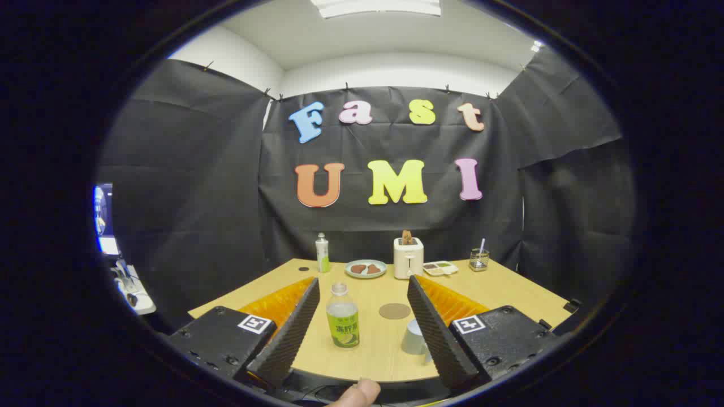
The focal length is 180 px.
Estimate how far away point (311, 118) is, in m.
1.10
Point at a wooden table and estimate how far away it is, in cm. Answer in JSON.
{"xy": [509, 288], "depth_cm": 44.5}
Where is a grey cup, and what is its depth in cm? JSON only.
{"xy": [416, 337], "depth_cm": 23.4}
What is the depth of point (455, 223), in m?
1.00
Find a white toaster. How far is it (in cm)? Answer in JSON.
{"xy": [408, 257], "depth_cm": 70.1}
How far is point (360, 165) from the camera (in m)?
1.07
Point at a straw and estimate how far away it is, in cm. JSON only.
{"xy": [482, 245], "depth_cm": 75.7}
